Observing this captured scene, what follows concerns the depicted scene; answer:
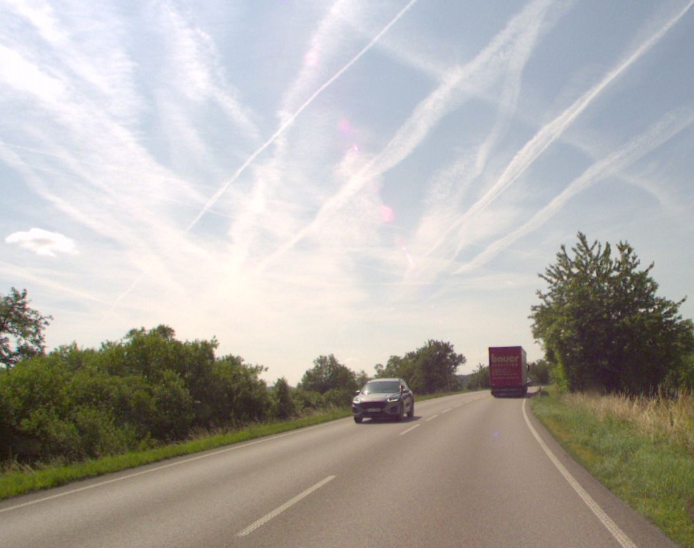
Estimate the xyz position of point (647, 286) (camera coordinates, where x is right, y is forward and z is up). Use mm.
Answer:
(15734, 31638, -481)

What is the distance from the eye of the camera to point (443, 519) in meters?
6.61

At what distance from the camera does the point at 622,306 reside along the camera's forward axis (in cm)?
3215

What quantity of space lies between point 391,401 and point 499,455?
41.8ft

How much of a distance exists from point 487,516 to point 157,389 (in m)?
20.6

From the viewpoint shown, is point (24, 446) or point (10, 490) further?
point (24, 446)

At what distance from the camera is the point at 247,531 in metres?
6.51

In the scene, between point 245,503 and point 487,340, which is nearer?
point 245,503

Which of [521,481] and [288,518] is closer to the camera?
[288,518]

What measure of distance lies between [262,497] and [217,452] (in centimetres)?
701

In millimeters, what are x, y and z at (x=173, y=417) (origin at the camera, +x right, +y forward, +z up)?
(-6318, 25321, -5426)

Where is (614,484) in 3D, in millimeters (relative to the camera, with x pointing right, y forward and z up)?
(3687, 8056, -2815)

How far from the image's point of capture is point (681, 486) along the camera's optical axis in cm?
712

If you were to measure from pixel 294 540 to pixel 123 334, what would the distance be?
2906cm

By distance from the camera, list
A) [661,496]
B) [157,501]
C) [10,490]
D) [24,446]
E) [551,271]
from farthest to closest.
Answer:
[551,271], [24,446], [10,490], [157,501], [661,496]

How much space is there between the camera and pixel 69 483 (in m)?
11.2

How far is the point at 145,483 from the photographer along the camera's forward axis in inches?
415

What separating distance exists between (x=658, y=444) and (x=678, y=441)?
678mm

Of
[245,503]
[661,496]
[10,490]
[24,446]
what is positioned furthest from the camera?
[24,446]

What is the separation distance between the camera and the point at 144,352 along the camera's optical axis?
27455mm

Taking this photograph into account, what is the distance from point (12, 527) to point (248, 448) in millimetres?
8280

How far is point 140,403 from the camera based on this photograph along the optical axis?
80.7 feet

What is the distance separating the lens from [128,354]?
28.1m
